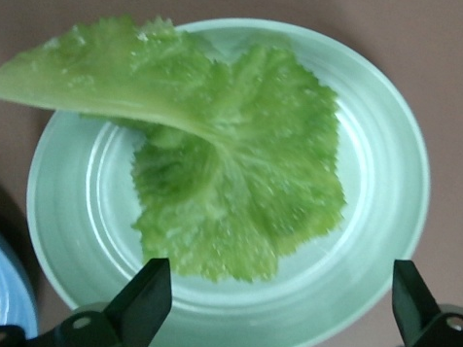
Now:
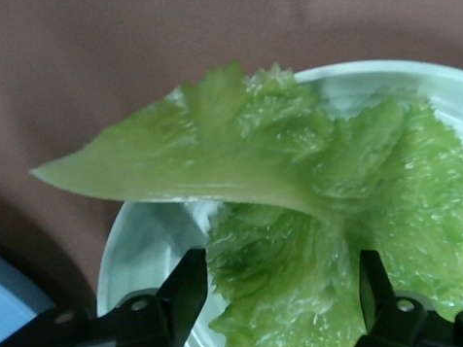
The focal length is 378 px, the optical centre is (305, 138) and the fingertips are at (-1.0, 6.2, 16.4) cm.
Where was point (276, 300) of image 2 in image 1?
[178, 204]
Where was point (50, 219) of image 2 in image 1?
out of view
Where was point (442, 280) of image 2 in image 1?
[315, 186]
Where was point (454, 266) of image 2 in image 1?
[323, 176]
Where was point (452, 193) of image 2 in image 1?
[316, 121]
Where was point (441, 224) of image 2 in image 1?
[310, 145]
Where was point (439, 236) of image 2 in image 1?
[310, 155]
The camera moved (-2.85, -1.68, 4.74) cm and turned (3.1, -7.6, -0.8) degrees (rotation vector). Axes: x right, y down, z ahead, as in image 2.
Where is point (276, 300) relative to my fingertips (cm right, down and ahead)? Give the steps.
Match in image 1: (178, 204)
Lens distortion: small
Without the rotation = (178, 204) rotated by (-3.1, 7.6, 0.8) degrees = (230, 221)
Parallax in y = 221 - 300 = -79 px
Pixels from centre = 221 - 138 = 83 px
Depth = (focal length × move down - pixels from centre × move ahead) / parallax = (378 × (-1.68) - 83 × 4.74) / (-79) = (-635.04 - 393.42) / (-79) = -1028.46 / (-79) = 13.0 cm
Right of the camera = (x - centre x) × depth / focal length = (276 - 305) × 13.0 / 378 = -1.0 cm
Down from the camera = (y - centre y) × depth / focal length = (300 - 138) × 13.0 / 378 = 5.6 cm
Offset = (right, down, depth) - fingertips = (-1.0, 5.6, 13.0) - (-1.0, 6.2, 16.4) = (0.0, -0.6, -3.4) cm
Between the fingers? maybe
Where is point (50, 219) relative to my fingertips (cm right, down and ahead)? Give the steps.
Match in image 1: out of view, so can't triangulate
Depth ≈ 15.3 cm
Right of the camera ≈ -10.5 cm
Down from the camera ≈ 3.3 cm
Offset = (right, down, depth) - fingertips = (-10.5, 3.3, 15.3) - (-1.0, 6.2, 16.4) = (-9.5, -2.9, -1.1) cm
Between the fingers? no
